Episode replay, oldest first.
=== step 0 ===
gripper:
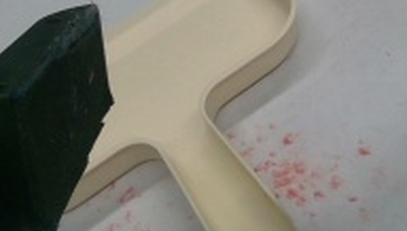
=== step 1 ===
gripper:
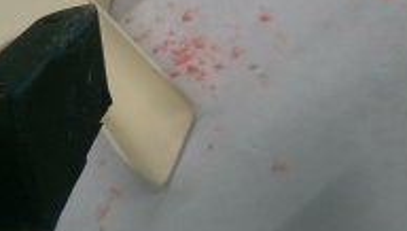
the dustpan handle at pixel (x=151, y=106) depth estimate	171 mm
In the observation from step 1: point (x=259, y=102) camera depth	159 mm
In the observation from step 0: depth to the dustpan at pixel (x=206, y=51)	245 mm
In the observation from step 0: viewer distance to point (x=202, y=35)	253 mm
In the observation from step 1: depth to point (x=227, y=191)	150 mm
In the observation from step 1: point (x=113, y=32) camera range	175 mm
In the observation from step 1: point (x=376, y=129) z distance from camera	142 mm
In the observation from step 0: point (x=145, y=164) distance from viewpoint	217 mm
